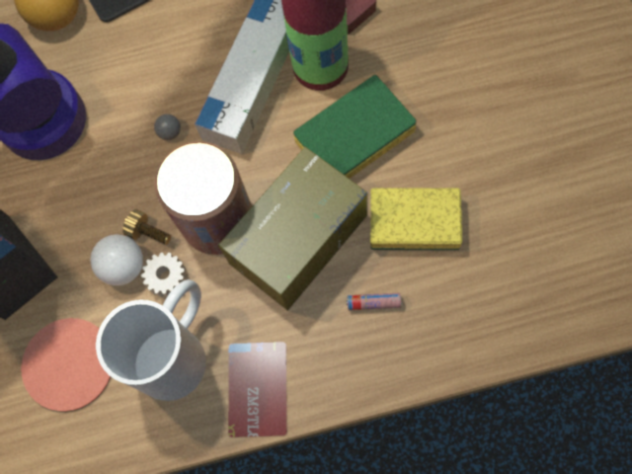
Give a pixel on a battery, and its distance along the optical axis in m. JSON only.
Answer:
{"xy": [373, 301], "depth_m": 0.761}

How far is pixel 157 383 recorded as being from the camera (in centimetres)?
66.9

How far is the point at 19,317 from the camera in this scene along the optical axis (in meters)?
0.79

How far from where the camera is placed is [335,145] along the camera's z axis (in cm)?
80.2

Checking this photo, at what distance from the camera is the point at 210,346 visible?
0.77 m

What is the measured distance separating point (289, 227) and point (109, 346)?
18.7 centimetres

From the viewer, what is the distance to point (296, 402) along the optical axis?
0.75 meters

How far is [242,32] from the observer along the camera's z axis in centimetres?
83.0

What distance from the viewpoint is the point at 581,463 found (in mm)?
1399

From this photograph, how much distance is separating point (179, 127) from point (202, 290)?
16.9 cm

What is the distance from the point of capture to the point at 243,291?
787mm

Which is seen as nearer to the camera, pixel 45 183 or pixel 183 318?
pixel 183 318

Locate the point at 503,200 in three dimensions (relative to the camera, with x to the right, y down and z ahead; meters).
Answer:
(0.183, -0.035, 0.799)

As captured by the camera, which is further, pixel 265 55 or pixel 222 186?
pixel 265 55

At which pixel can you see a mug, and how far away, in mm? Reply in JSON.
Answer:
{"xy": [152, 344], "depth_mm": 772}

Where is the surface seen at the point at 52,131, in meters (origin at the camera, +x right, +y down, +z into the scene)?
(-0.262, -0.105, 0.814)

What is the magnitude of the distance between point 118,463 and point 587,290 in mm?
462

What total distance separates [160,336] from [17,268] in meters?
0.14
